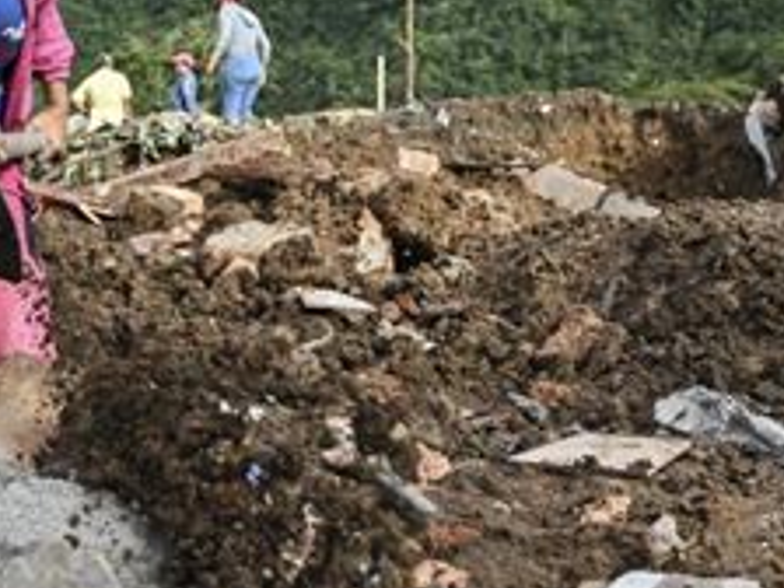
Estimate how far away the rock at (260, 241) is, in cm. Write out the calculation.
Edges: (208, 235), (309, 234)
Physical span ≈ 35.7 cm
Span in the image = √((309 − 208)² + (235 − 234)²) = 101 px
Focal length ≈ 1620 px
Depth = focal length × physical span / span in the image = 1620 × 35.7 / 101 = 572.6 cm
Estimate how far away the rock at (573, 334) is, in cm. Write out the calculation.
Edges: (533, 350), (625, 337)
Physical span ≈ 24.5 cm
Span in the image = √((625 − 533)² + (350 − 337)²) = 93 px
Depth = focal length × physical span / span in the image = 1620 × 24.5 / 93 = 426.8 cm
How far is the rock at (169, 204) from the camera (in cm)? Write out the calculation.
Edges: (123, 206), (206, 206)
Physical span ≈ 33.6 cm
Span in the image = 206 − 123 = 83 px
Depth = focal length × physical span / span in the image = 1620 × 33.6 / 83 = 655.8 cm
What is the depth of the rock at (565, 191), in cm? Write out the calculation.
Edges: (527, 173), (599, 204)
Physical span ≈ 37.2 cm
Span in the image = √((599 − 527)² + (204 − 173)²) = 78 px
Depth = focal length × physical span / span in the image = 1620 × 37.2 / 78 = 772.6 cm
